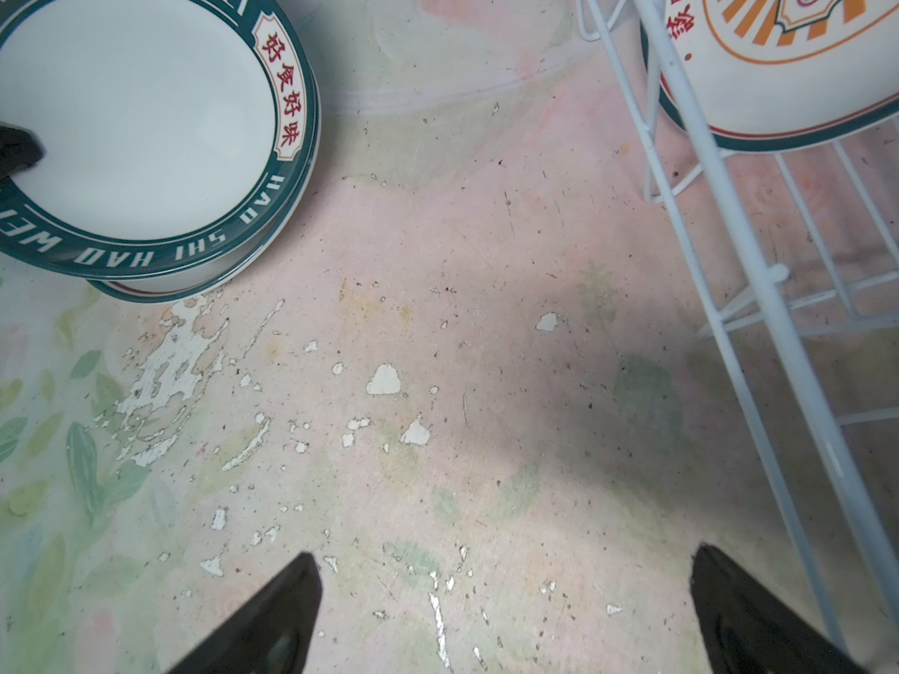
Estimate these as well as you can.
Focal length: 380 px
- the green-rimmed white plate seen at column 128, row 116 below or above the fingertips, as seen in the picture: above
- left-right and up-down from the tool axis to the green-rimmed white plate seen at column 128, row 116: 22.8 cm left / 10.4 cm up
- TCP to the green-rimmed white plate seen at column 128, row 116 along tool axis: 21.3 cm
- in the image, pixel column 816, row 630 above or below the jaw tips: below
